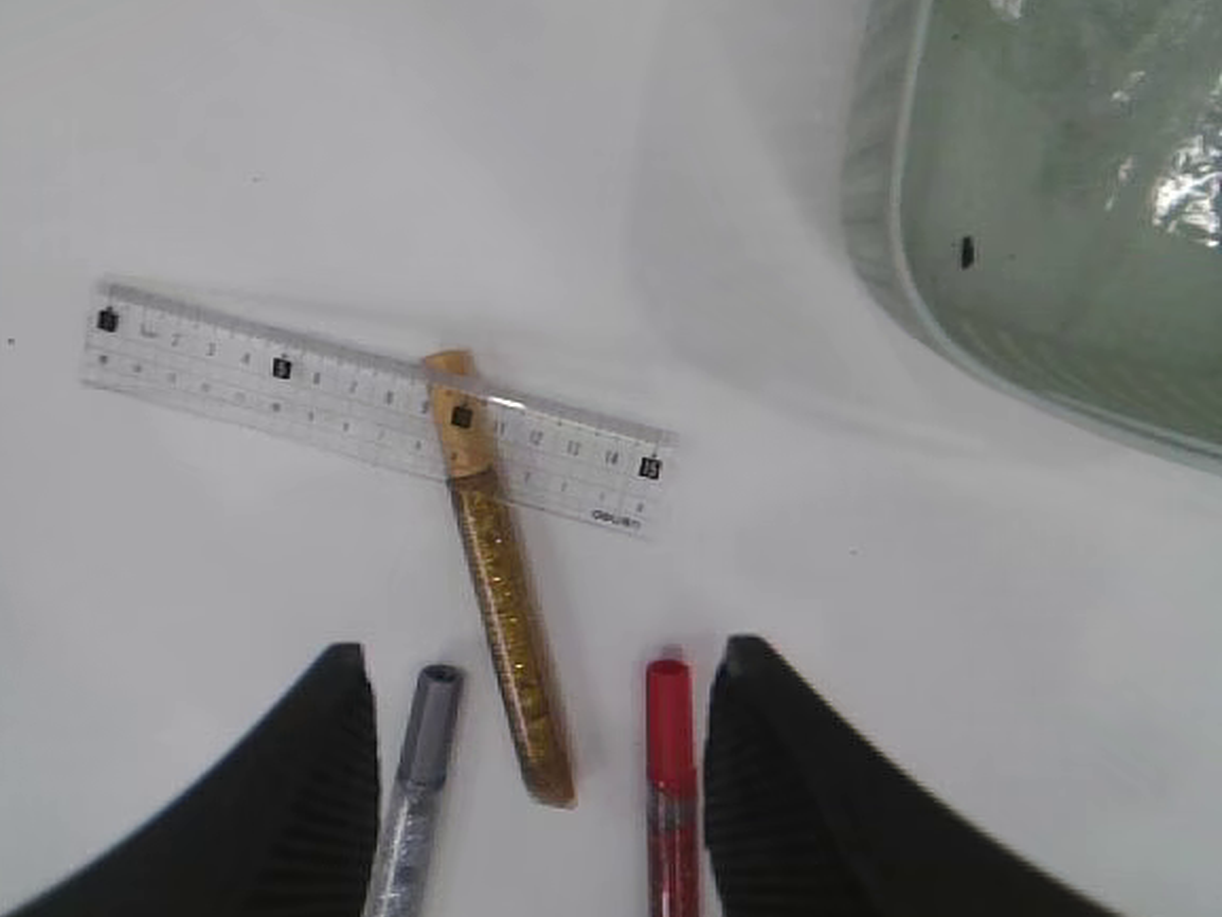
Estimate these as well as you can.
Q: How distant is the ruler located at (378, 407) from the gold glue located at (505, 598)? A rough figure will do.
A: It's about 61 millimetres.
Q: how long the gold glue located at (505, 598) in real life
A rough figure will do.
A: Looks like 126 millimetres.
